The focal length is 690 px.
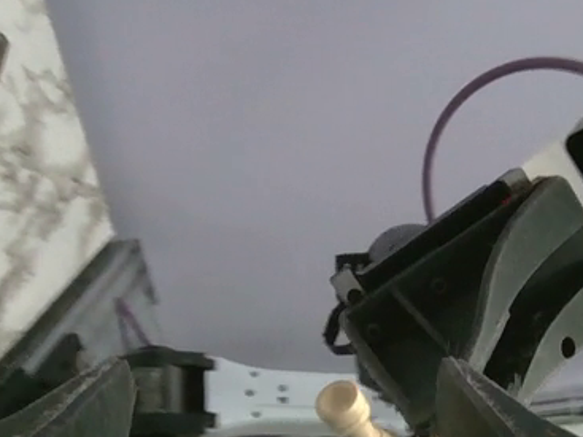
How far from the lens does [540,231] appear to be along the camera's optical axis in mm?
248

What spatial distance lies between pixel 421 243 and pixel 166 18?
57.6cm

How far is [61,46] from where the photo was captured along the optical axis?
0.784 meters

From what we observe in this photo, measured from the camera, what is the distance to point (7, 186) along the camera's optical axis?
1.976ft

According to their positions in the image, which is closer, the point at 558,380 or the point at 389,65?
the point at 389,65

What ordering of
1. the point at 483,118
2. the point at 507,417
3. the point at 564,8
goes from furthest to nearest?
the point at 483,118 → the point at 564,8 → the point at 507,417

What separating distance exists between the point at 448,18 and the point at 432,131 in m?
0.118

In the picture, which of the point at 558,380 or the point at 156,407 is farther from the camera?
the point at 558,380

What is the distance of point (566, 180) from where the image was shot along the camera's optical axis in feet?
0.835

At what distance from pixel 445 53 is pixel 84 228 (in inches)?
16.79

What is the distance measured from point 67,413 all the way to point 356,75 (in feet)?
2.281

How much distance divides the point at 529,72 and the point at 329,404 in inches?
25.41

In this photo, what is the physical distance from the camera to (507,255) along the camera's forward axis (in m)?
0.237

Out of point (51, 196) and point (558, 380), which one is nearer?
point (51, 196)

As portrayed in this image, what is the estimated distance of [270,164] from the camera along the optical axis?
81.1cm

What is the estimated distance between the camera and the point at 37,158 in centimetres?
66.1

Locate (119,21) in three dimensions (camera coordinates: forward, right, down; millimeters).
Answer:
(775, -186, -212)

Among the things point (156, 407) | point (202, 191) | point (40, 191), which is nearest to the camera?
point (156, 407)

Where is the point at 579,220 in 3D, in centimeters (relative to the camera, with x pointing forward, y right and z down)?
(25.5, 10.8, 0.1)

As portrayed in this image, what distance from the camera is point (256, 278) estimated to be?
33.88 inches

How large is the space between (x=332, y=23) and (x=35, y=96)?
12.30 inches

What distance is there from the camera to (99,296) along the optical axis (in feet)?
2.407

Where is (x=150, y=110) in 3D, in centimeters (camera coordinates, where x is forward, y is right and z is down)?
(80.5, -16.0, -12.1)
